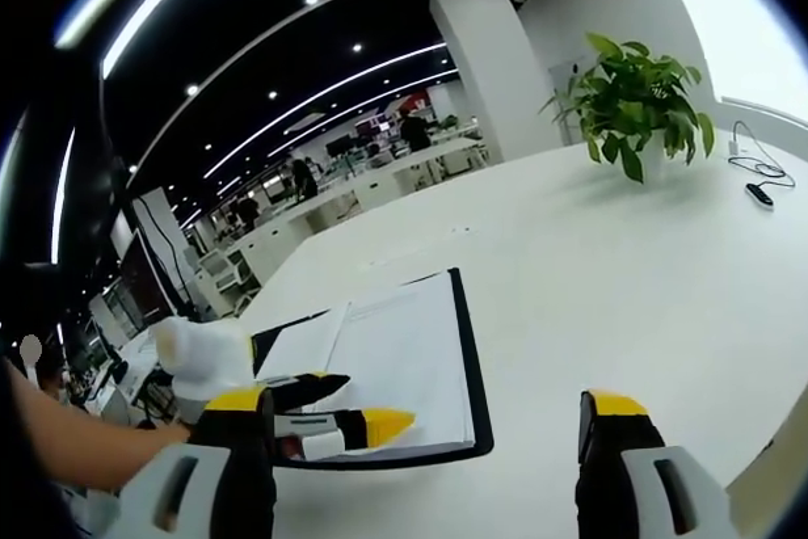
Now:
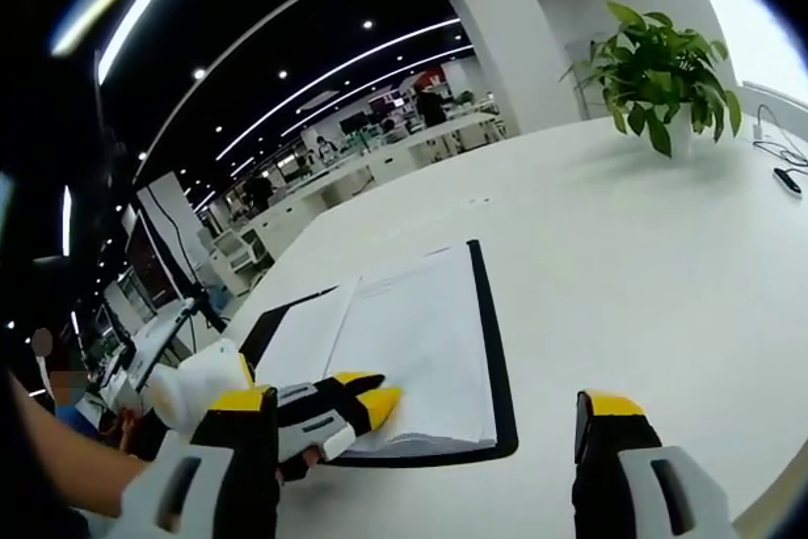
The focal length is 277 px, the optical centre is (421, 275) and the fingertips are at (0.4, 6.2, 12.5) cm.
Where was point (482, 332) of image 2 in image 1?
[460, 350]
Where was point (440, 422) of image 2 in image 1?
[424, 428]
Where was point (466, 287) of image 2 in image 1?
[447, 312]
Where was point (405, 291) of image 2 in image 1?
[392, 316]
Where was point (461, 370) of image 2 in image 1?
[442, 383]
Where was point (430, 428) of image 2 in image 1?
[415, 433]
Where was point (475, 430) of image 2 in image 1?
[455, 433]
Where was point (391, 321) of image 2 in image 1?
[379, 343]
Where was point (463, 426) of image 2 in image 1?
[446, 431]
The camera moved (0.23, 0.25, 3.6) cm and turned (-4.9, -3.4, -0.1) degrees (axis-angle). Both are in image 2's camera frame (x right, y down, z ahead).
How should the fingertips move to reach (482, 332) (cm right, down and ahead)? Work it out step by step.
In image 1: (460, 350)
Lens distortion: small
With the camera's turn undone = (460, 350) rotated by (4.9, 3.4, 0.1) degrees = (476, 326)
Disparity in x = 476 - 482 = -6 px, too small to triangulate
Depth by eye ~ 26.3 cm
Right of the camera ~ 6.0 cm
Down from the camera ~ 5.5 cm
From the fingertips = (right, down, depth) - fingertips = (6.0, 5.5, 26.3) - (0.4, 6.2, 12.5) = (5.6, -0.7, 13.8) cm
Is that point where the fingertips would close? no
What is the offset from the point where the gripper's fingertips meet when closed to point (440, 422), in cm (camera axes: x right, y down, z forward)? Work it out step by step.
In image 1: (424, 428)
Lens distortion: too large to triangulate
Depth by eye ~ 19.5 cm
Right of the camera ~ 1.5 cm
Down from the camera ~ 11.5 cm
From the fingertips = (right, down, depth) - fingertips = (1.5, 11.5, 19.5) - (0.4, 6.2, 12.5) = (1.1, 5.3, 7.0) cm
Is that point where the fingertips would close? no
